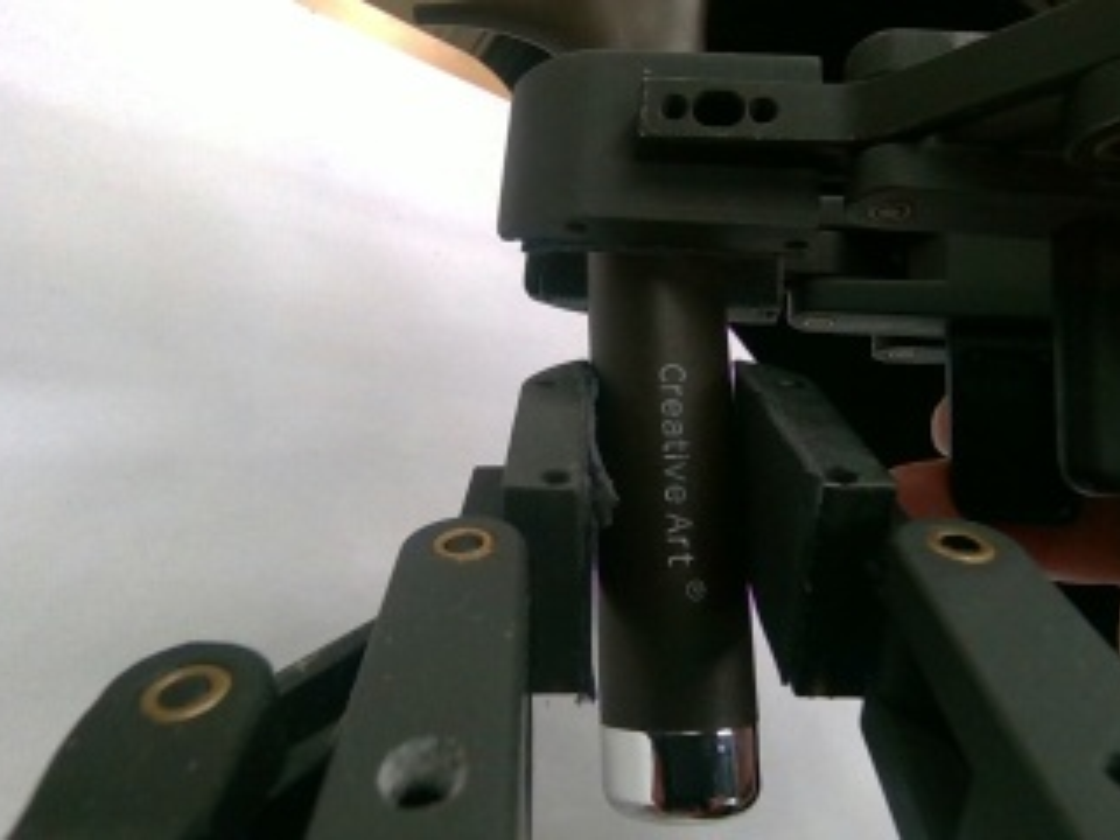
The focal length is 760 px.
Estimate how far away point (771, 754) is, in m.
0.203
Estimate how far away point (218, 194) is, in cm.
20.5
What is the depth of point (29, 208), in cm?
15.9
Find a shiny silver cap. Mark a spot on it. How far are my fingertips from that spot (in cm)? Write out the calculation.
Where the fingertips would meet: at (653, 463), depth ~ 11.2 cm
Shiny silver cap: at (680, 775), depth ~ 8.2 cm
Forward = object depth - fingertip depth = 8.2 - 11.2 = -3.0 cm
Right of the fingertips ~ 0.0 cm
Down from the fingertips ~ 3.2 cm
Distance = sqrt(forward**2 + right**2 + down**2) = sqrt((-3.0)**2 + 0.0**2 + 3.2**2) = 4.4 cm
